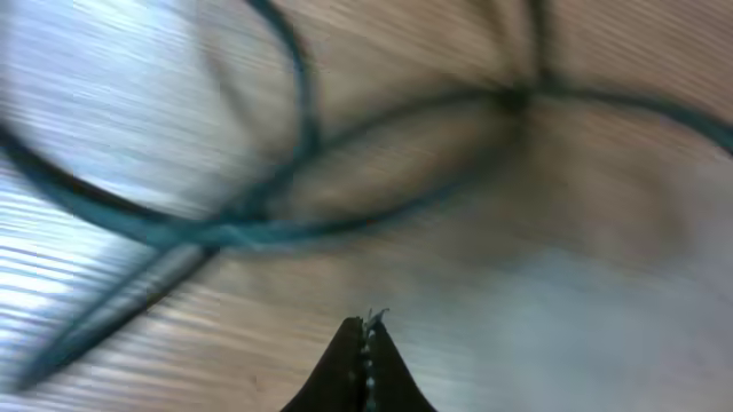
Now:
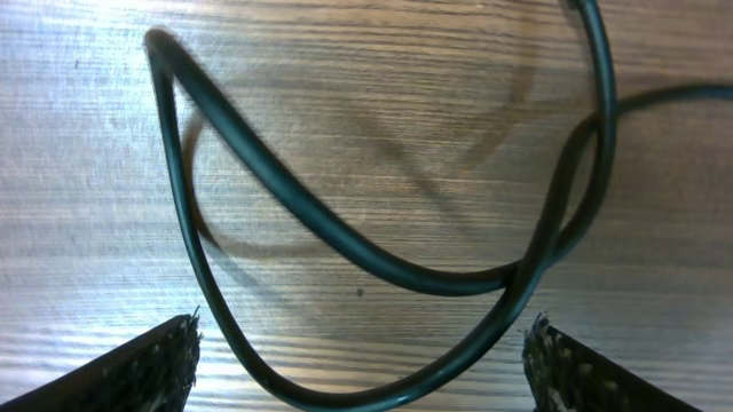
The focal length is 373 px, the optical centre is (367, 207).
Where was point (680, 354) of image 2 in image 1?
[479, 346]
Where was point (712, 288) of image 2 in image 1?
[516, 296]
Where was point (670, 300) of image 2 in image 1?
[480, 299]
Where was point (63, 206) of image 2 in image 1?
out of view
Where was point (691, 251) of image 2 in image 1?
[506, 260]
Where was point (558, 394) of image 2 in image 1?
on the gripper
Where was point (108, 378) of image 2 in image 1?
on the gripper
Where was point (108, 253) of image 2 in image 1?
out of view
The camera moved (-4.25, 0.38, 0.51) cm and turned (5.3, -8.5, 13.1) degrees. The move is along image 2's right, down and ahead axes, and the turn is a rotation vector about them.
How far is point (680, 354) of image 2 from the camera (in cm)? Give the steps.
Same point in image 1: (479, 346)
Lens distortion: small
Without the rotation = (479, 346) rotated by (-5.3, 8.5, -13.1) degrees = (585, 358)
Parallax in x = 585 - 680 = -95 px
Pixels from centre = 585 - 367 = 218 px
Depth = (focal length * move right - pixels from centre * move ahead) / parallax = (373 * (-4.25) - 218 * 0.51) / (-95) = (-1585.25 - 111.18) / (-95) = -1696.43 / (-95) = 17.9 cm
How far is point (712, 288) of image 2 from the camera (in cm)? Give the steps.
Same point in image 1: (516, 296)
Lens distortion: small
Without the rotation = (516, 296) rotated by (-5.3, 8.5, -13.1) degrees = (612, 295)
Parallax in x = 612 - 712 = -100 px
Pixels from centre = 612 - 367 = 245 px
Depth = (focal length * move right - pixels from centre * move ahead) / parallax = (373 * (-4.25) - 245 * 0.51) / (-100) = (-1585.25 - 124.95) / (-100) = -1710.2 / (-100) = 17.1 cm
